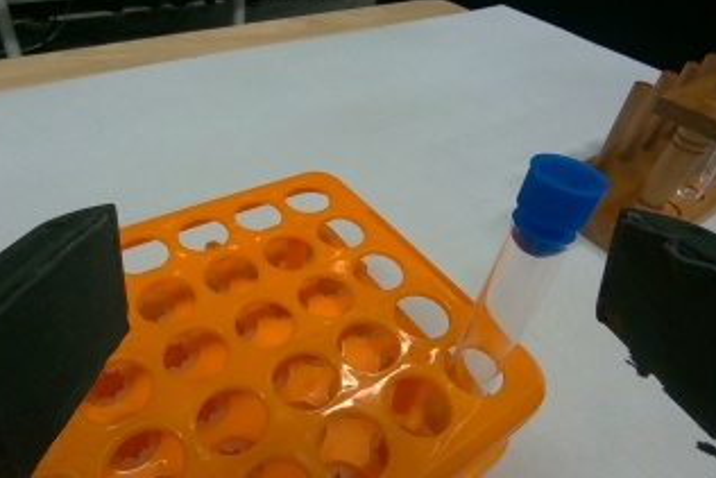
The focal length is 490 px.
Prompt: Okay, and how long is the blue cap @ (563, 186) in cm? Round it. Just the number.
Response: 2

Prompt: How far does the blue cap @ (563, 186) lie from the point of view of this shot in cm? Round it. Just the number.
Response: 10

